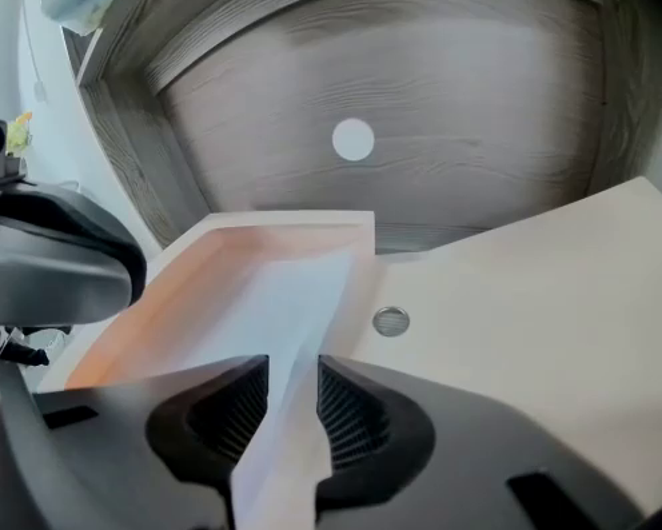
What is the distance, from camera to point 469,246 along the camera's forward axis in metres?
0.17

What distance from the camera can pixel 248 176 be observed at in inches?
11.24

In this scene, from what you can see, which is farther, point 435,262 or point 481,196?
point 481,196

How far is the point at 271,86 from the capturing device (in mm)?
186

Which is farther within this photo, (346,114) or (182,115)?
(182,115)

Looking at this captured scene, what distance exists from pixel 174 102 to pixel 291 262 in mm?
335

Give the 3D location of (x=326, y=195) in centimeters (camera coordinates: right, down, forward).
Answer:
(-0.5, -9.8, 27.5)

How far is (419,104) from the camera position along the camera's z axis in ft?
0.56

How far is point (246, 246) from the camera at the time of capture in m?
0.23

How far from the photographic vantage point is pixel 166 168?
262mm

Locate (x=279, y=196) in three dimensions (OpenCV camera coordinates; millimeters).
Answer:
(-78, -107, 297)

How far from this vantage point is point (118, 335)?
0.12m

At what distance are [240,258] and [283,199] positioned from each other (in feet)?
0.40

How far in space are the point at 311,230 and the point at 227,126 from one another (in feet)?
0.70

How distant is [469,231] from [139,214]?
0.50 meters

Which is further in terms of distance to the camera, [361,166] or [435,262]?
[361,166]

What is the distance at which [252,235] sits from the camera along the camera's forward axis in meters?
0.22

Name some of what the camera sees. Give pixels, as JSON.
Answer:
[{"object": "opened pale pink folder", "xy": [525, 307]}]
